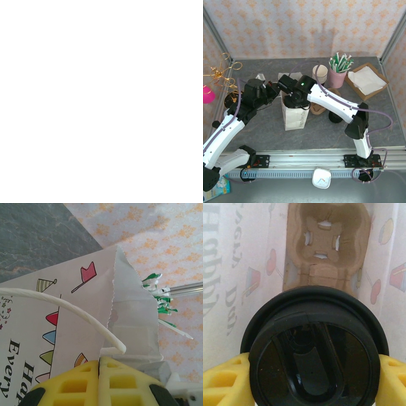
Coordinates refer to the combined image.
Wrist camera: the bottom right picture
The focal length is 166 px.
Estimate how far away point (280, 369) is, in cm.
7.7
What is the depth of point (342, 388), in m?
0.080
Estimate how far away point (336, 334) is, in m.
0.080
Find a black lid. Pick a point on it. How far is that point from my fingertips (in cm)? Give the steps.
Where the fingertips would meet: pixel (318, 365), depth: about 9.3 cm
Black lid: pixel (314, 351), depth: about 8.0 cm
Forward = object depth - fingertip depth = 8.0 - 9.3 = -1.3 cm
Right of the fingertips: about -0.2 cm
Down from the fingertips: about -1.2 cm
Straight-line distance = sqrt(forward^2 + right^2 + down^2) = sqrt((-1.3)^2 + (-0.2)^2 + (-1.2)^2) = 1.8 cm
